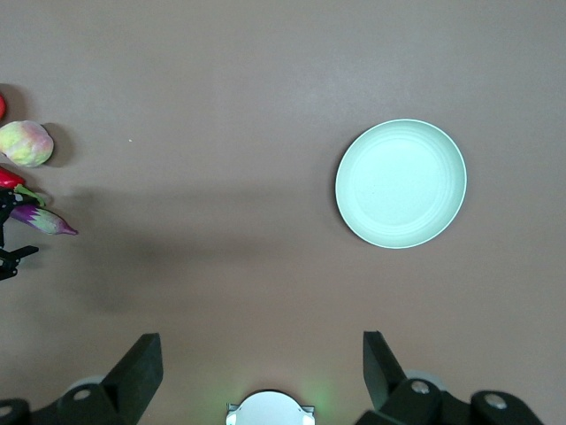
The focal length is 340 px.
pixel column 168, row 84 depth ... 58 centimetres.
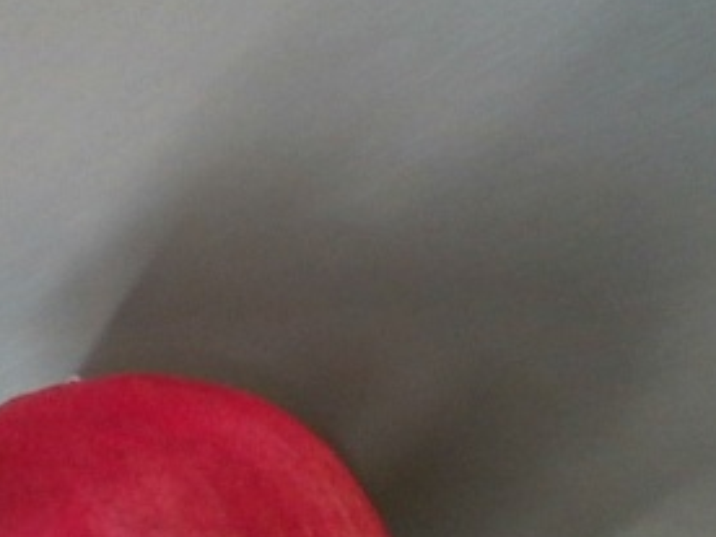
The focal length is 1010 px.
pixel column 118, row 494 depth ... 11 centimetres.
